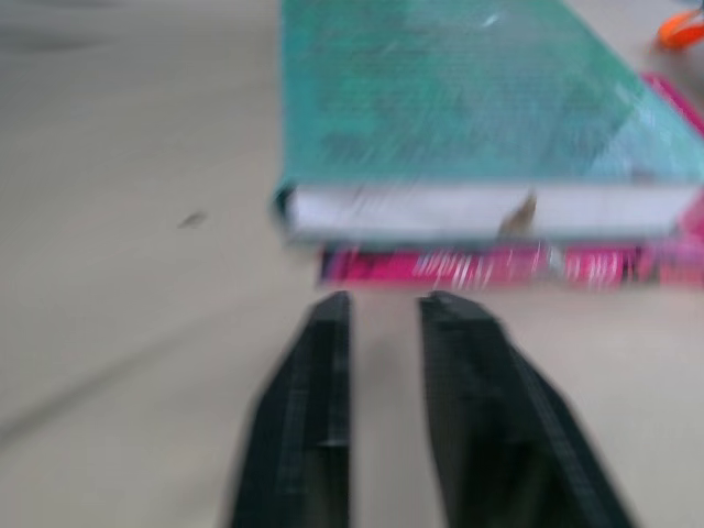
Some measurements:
Question: From this vantage point, how far off is the spot at pixel (474, 119)?
A) 0.621 metres B) 0.327 metres C) 0.172 metres
Answer: C

Question: What's the z-distance of the spot at pixel (426, 242) from the camera?
A) 0.107 metres B) 0.159 metres
Answer: B

Question: The spot at pixel (359, 196): less than 0.08 metres from camera?
A) Yes B) No
Answer: B

